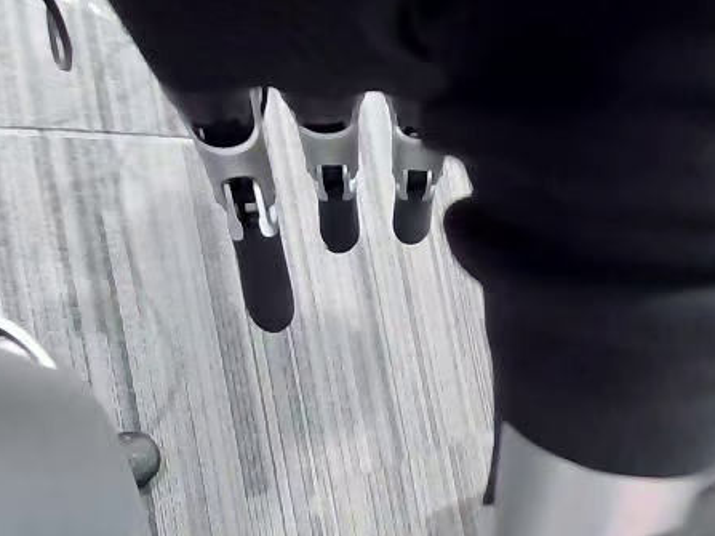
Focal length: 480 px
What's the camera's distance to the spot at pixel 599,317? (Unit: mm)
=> 49 mm
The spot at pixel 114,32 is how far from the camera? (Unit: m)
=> 0.605 m
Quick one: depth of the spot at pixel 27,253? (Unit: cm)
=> 52.6 cm
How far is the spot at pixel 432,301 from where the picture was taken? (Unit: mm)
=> 766 mm
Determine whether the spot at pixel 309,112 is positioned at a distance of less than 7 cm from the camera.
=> no
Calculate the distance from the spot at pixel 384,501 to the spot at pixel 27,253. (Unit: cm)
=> 53.0 cm
